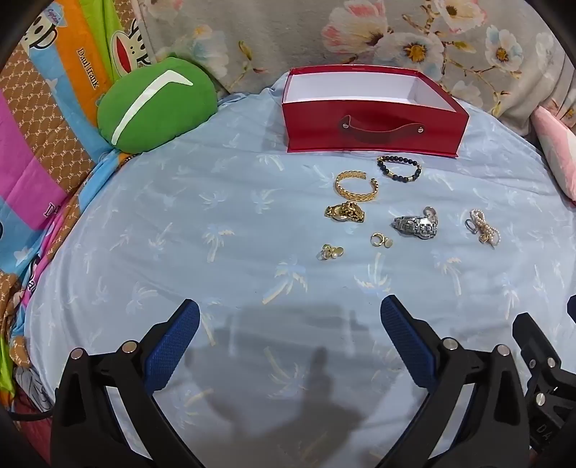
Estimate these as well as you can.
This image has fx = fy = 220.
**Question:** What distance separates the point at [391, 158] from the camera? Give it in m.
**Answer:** 0.306m.

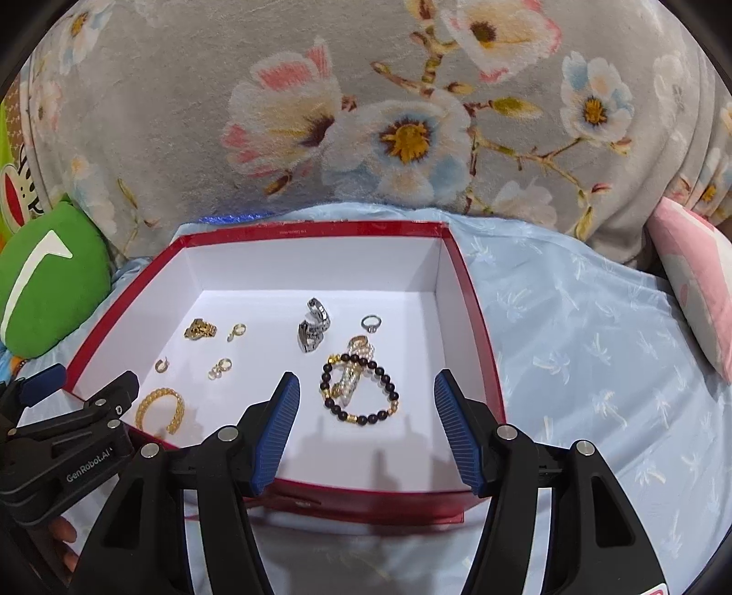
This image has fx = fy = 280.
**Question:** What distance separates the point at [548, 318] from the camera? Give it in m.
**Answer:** 0.278m.

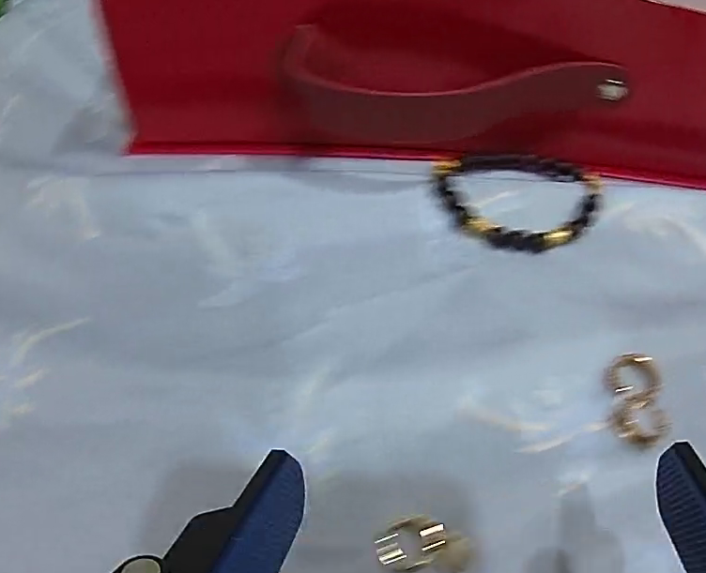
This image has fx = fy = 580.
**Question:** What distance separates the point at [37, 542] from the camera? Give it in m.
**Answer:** 0.144m.

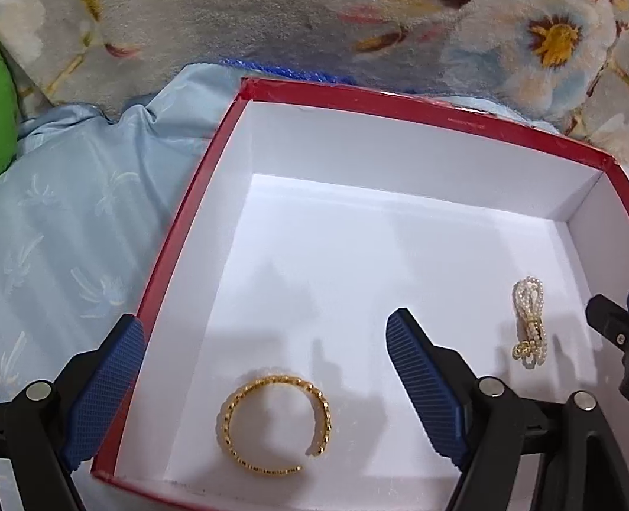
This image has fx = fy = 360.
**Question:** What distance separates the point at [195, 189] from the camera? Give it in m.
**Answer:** 0.168m.

